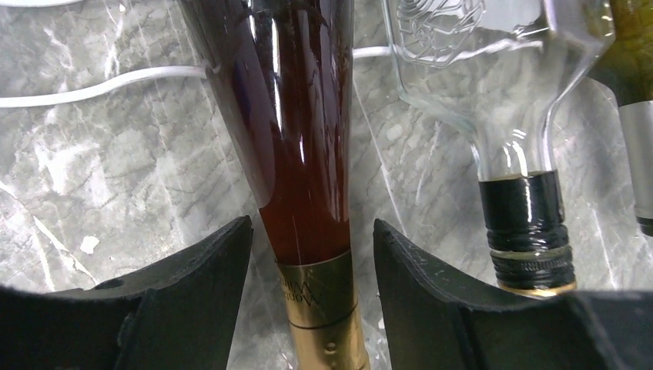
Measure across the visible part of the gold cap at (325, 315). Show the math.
Physical span ≈ 2.6 cm
Edge pixels: (290, 322), (358, 310)
Apparent span = √((358 − 290)² + (322 − 310)²) = 69 px
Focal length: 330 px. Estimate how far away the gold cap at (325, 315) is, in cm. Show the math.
Distance from the camera = focal length × physical span ÷ apparent span = 330 × 2.6 ÷ 69 = 12.4 cm
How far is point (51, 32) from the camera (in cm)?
14.0
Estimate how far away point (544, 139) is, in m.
0.128
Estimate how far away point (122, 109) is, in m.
0.146
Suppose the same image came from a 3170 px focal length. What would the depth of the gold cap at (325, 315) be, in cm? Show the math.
Distance from the camera = focal length × physical span ÷ apparent span = 3170 × 2.6 ÷ 69 = 119.4 cm
